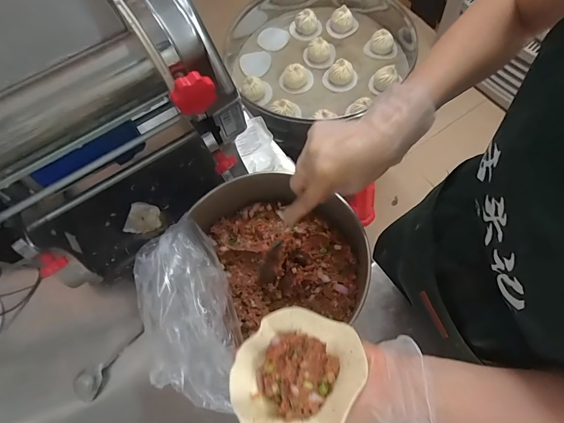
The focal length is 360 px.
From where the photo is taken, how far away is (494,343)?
370 millimetres

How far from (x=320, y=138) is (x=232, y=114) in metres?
0.17

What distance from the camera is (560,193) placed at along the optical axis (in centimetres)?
23.1

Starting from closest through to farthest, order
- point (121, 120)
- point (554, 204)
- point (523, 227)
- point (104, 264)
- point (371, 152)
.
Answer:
point (554, 204), point (523, 227), point (371, 152), point (121, 120), point (104, 264)

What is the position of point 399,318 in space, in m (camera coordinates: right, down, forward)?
(0.193, 0.175, 0.566)

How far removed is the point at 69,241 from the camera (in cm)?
60.3

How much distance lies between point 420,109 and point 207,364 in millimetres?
348

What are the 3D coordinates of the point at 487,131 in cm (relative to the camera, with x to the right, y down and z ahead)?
(42.9, -16.7, 72.6)

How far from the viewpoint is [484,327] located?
382mm

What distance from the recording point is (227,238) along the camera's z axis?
1.680 ft

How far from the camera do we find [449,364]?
11.97 inches

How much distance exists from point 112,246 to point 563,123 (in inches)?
26.94

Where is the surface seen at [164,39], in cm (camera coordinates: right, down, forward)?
(-11.7, -17.4, 37.9)

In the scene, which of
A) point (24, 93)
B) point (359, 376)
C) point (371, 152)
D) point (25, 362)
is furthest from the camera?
point (25, 362)

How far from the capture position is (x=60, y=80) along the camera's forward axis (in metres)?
0.39

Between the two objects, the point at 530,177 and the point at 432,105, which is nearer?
the point at 530,177

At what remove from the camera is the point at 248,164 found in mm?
670

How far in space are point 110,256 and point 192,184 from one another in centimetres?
19.8

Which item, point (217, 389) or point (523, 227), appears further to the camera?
point (217, 389)

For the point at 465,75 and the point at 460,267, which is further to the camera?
the point at 460,267

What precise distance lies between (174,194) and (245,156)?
0.16m

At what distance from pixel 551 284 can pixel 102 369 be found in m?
0.61

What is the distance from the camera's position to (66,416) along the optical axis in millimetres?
784
